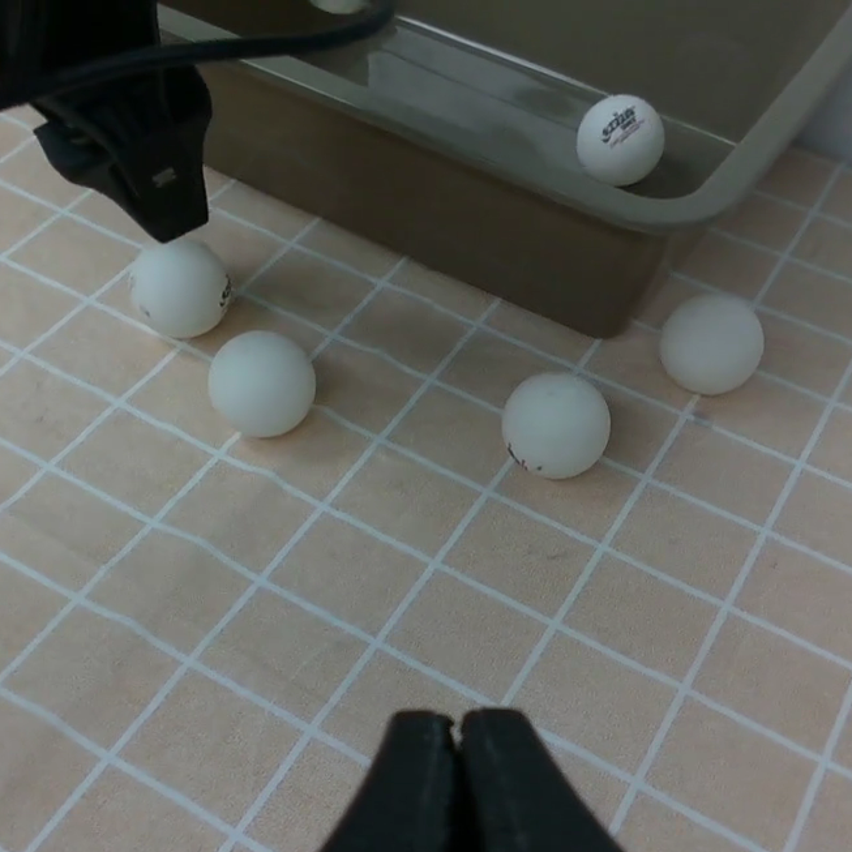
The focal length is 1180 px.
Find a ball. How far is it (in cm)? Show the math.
Position in the image: (553, 409)
Edges: (502, 426), (609, 426)
Apparent size = 609 - 502 = 107 px
Actual size ~ 3.9 cm
Distance from the camera = focal length * actual size / apparent size = 1180 * 3.9 / 107 = 43.0 cm
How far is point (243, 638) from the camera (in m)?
0.396
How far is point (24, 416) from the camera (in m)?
0.455
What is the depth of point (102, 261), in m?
0.514
